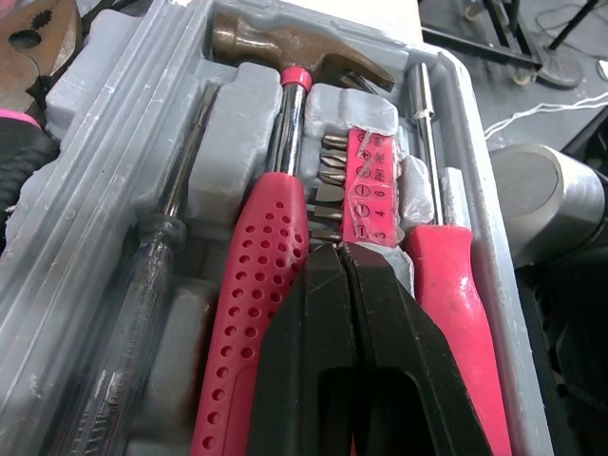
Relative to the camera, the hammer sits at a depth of 15 cm.
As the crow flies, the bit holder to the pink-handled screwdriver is 4 cm.
